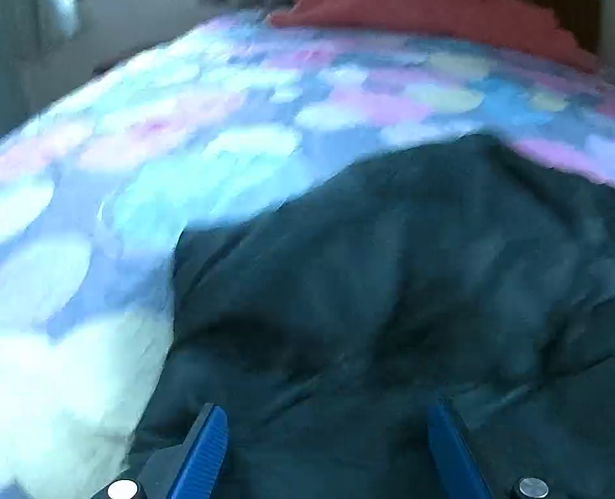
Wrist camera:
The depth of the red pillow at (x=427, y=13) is 96cm.
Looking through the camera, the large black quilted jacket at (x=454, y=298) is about 14cm away.
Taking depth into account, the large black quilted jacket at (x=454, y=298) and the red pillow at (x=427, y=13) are 112cm apart.
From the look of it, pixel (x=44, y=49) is 159cm from the camera.
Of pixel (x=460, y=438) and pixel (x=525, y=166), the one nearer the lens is pixel (x=460, y=438).
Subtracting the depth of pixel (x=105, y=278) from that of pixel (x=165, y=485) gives -13cm.
